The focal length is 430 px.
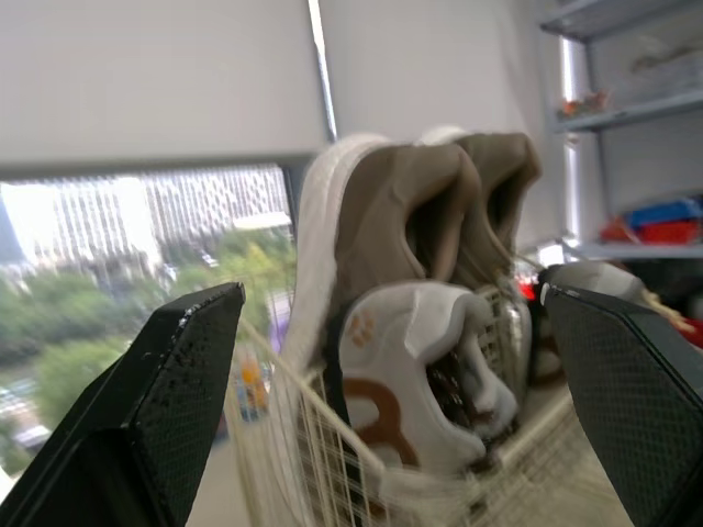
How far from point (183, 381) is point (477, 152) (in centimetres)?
21.6

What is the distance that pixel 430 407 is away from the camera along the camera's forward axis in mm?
144

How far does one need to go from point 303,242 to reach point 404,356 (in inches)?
3.45

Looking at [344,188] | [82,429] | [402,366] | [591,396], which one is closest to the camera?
[82,429]

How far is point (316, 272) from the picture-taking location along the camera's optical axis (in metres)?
0.20

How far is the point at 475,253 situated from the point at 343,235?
81 millimetres

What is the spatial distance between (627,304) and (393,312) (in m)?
0.09

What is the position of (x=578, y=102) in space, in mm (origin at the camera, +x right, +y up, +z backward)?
(796, 561, -1491)

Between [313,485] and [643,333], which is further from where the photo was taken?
[313,485]

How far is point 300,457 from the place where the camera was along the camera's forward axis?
0.19 meters

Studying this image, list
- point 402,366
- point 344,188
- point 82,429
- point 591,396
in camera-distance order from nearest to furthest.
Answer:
1. point 82,429
2. point 591,396
3. point 402,366
4. point 344,188

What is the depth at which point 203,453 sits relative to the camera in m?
0.08

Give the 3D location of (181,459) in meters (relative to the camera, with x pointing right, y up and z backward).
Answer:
(-0.027, -0.032, -0.069)

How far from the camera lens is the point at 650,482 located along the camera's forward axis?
6.6 centimetres

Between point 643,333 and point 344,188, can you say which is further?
point 344,188

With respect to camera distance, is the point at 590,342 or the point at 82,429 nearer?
the point at 82,429

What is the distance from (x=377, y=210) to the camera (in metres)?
0.19

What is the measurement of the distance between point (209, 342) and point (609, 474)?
78 millimetres

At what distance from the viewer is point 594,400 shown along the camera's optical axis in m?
0.08

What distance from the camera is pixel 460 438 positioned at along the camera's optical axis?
144mm

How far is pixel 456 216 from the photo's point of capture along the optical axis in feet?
0.69

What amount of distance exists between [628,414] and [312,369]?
0.14 metres

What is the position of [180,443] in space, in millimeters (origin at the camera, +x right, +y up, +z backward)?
(-27, -29, -69)
